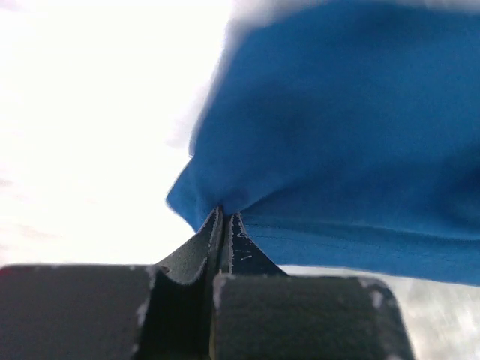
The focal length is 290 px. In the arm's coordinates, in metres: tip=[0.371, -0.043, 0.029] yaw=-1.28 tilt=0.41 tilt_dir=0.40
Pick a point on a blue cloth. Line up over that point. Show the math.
Blue cloth: at (339, 134)
Spot straight below the gripper: (230, 199)
Error right in the picture ≈ 0.054 m
Error up in the picture ≈ 0.040 m
Picture right, in the arm's axes = (cos(yaw), sin(yaw)) = (cos(-1.28), sin(-1.28)) = (0.287, -0.958)
Picture up, in the arm's axes = (-sin(yaw), cos(yaw)) = (0.958, 0.287)
Move = error right × picture right + error up × picture up = 0.054 × (0.287, -0.958) + 0.040 × (0.958, 0.287) = (0.054, -0.040) m
Target = tip + move = (0.371, -0.043) + (0.054, -0.040) = (0.425, -0.083) m
Distance to move = √(0.054² + (-0.040)²) = 0.067 m
Lined up already (within 0.02 m)? 0.067 ≥ 0.02, so no
